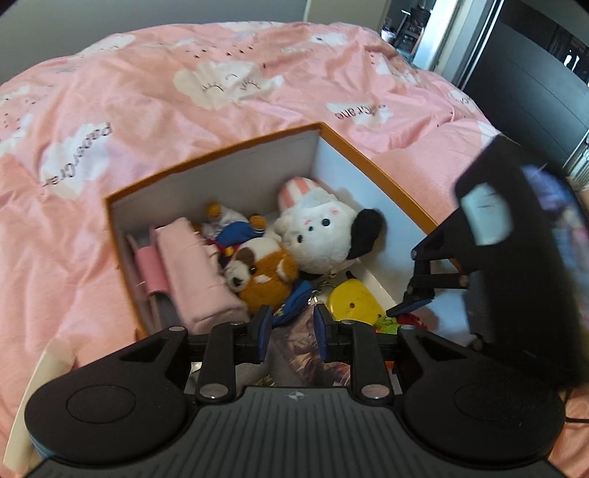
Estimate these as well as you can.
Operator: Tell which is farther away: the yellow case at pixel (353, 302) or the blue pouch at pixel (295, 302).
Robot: The yellow case.
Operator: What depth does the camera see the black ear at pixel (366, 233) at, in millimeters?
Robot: 239 millimeters.
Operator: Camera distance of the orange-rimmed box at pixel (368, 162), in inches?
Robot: 9.0 inches.
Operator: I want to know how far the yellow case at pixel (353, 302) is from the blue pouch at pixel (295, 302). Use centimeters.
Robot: 6.7 centimeters.
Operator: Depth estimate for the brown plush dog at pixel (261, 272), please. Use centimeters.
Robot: 21.5 centimeters.
